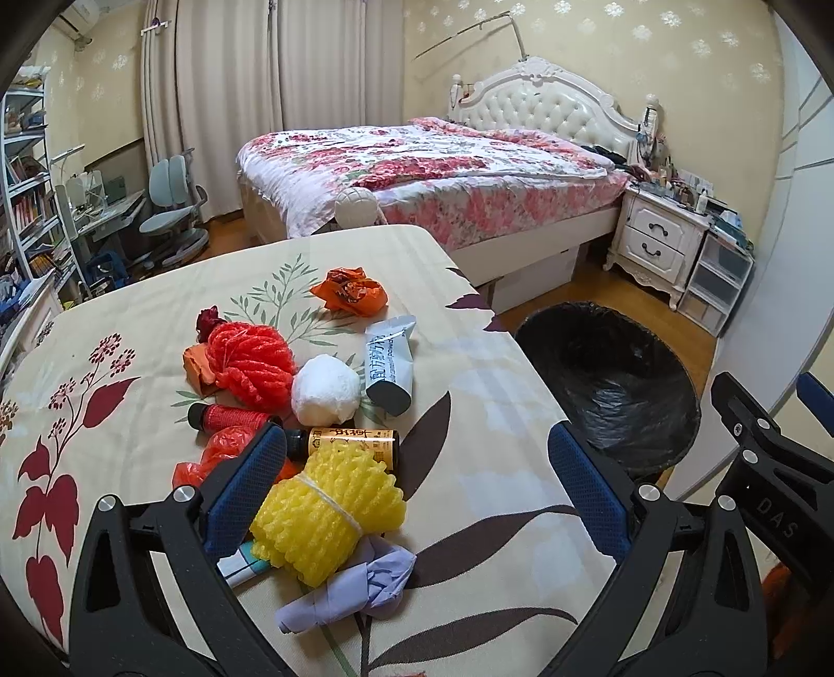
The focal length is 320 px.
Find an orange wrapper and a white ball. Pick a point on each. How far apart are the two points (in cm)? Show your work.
Orange wrapper: at (345, 287), depth: about 26.8 cm
White ball: at (357, 205), depth: about 59.1 cm
Difference across the image: about 22.4 cm
Depth difference = 59.1 - 26.8 = 32.3 cm
Distance = sqrt(difference across the image^2 + depth difference^2) = sqrt(22.4^2 + 32.3^2) = 39.3 cm
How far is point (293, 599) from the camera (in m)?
0.11
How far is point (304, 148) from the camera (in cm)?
121.6
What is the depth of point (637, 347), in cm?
39.6
